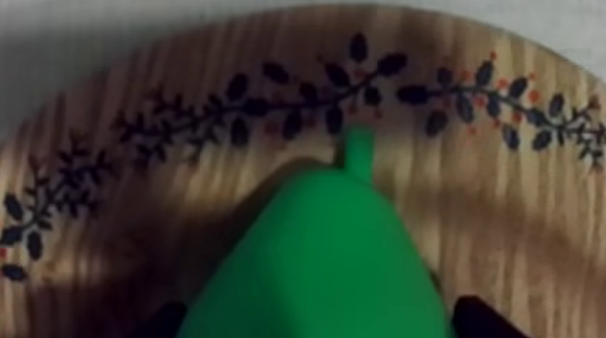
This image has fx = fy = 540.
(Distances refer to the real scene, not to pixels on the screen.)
I want to know how far the point at column 153, row 261 is from the point at column 122, row 309. -> Looks like 1.8 centimetres.
I want to know how far the point at column 394, row 193 is from the point at column 139, row 222. -> They're about 7.4 centimetres apart.
How far is the point at column 440, row 31 located from the point at column 538, row 178? -> About 5.5 centimetres.
Need depth of the point at column 153, row 261 from the camera. -> It's 14.9 centimetres away.
